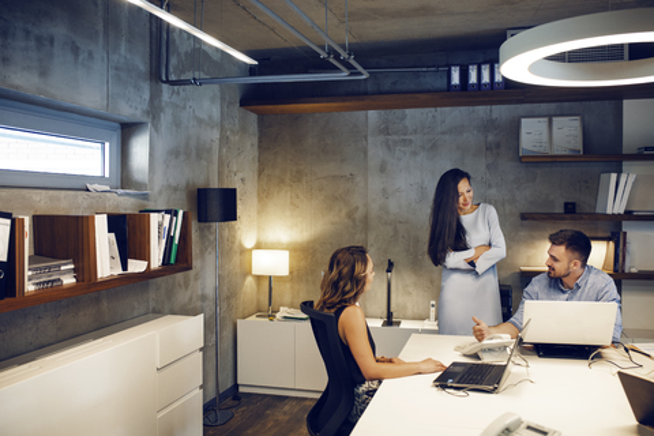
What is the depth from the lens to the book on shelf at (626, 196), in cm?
426.2
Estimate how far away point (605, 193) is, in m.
4.332
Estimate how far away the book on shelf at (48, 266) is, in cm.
248.2
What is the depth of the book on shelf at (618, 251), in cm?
429.7
